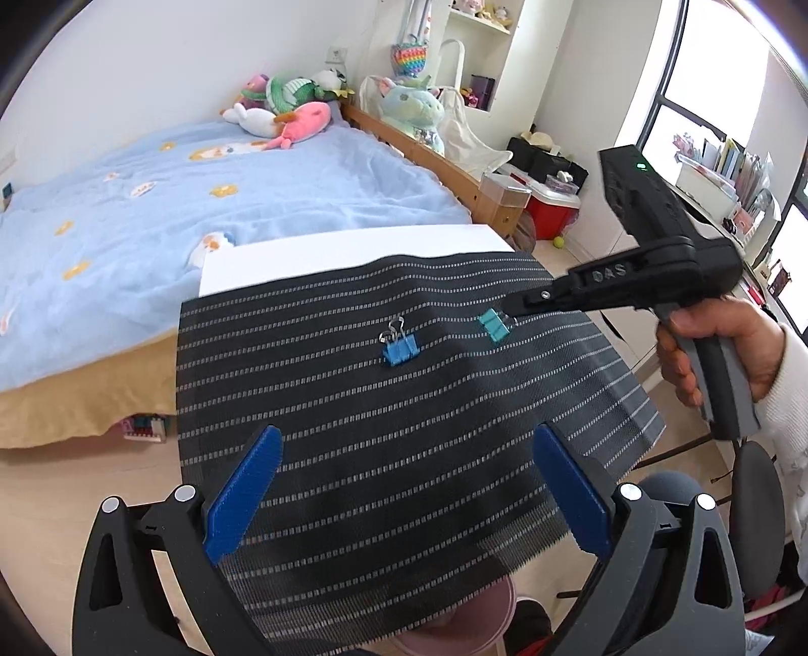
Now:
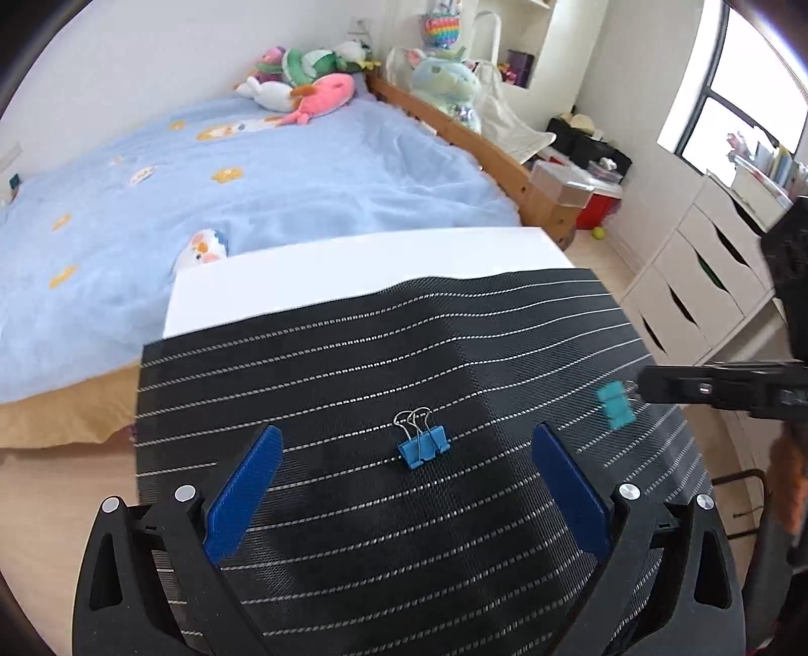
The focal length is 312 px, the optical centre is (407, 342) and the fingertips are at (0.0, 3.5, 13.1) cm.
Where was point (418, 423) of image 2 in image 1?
[396, 329]
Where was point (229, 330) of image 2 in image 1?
[250, 291]
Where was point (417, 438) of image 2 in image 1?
[397, 342]
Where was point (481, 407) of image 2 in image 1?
[443, 329]
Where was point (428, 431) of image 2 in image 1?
[404, 338]
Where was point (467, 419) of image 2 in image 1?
[432, 335]
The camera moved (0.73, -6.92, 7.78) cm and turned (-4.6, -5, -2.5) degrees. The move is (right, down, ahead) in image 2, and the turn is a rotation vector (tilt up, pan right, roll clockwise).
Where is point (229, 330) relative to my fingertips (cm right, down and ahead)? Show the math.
Match in image 1: (250, 291)
Lens distortion: too large to triangulate
Estimated depth ≈ 19.3 cm
Right of the camera ≈ -12.5 cm
Down from the camera ≈ -0.8 cm
Offset = (right, down, depth) - fingertips = (-12.5, -0.8, 19.3) - (0.0, 3.5, 13.1) = (-12.5, -4.3, 6.2) cm
Would closing now pinch that exact spot? no
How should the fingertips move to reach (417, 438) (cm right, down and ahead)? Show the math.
Match in image 1: (397, 342)
Lens distortion: small
Without the rotation = (397, 342) rotated by (4.6, 5, 2.5) degrees = (425, 317)
Shift in y = 317 - 438 = -121 px
Pixels from centre = 317 - 342 = -25 px
Depth = (focal length × move down - pixels from centre × move ahead) / shift = (312 × (-6.92) - (-25) × 7.78) / (-121) = (-2159.04 - (-194.5)) / (-121) = -1964.54 / (-121) = 16.2 cm
Right of the camera ≈ 0.6 cm
Down from the camera ≈ 5.2 cm
Offset = (right, down, depth) - fingertips = (0.6, 5.2, 16.2) - (0.0, 3.5, 13.1) = (0.6, 1.7, 3.1) cm
Would closing now pinch that exact spot? no
